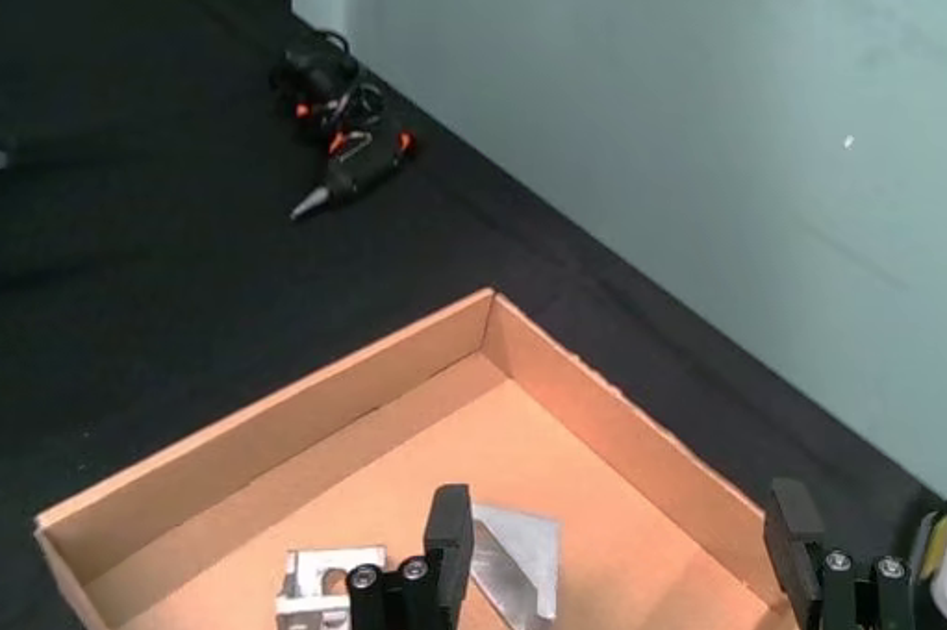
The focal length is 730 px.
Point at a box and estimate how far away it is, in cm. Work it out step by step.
Pixel: (164, 556)
Endpoints: (37, 522), (715, 476)
Span in pixels = √((715 − 37)² + (522 − 476)²) = 680 px
Real span ≈ 24.3 cm
Distance = focal length × real span ÷ span in pixels = 730 × 24.3 ÷ 680 = 26.1 cm
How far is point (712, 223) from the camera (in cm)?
74.4
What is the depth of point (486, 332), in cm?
37.1
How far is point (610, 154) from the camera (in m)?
0.806
